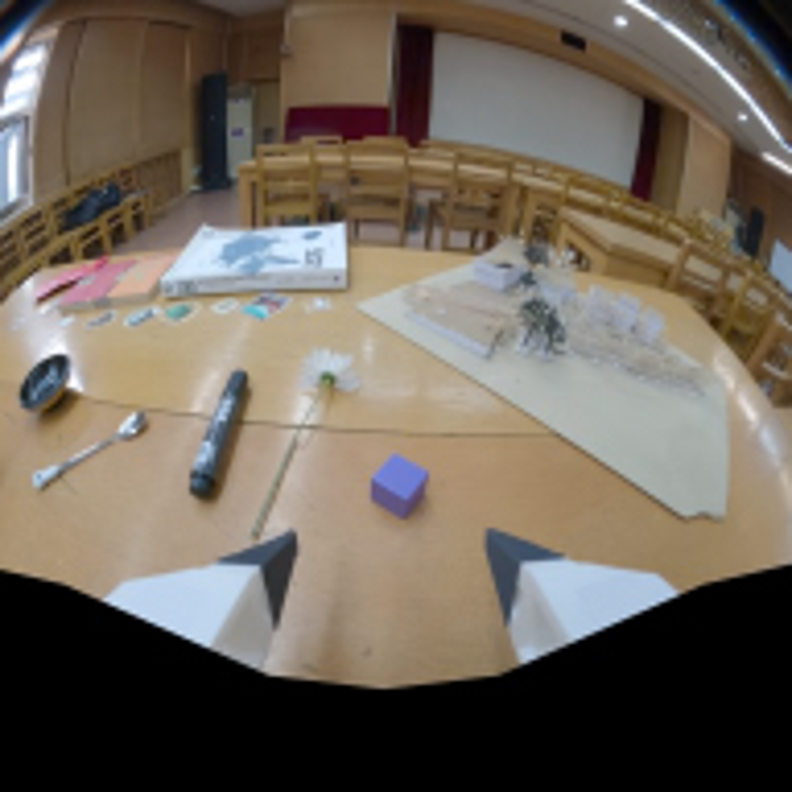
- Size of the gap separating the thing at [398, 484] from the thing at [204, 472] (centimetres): 11.5
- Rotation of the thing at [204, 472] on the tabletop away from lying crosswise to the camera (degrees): 87
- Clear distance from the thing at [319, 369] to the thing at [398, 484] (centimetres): 10.5
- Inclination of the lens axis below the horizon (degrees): 43
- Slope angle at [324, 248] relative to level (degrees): 2
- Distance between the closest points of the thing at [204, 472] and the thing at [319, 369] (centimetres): 5.1
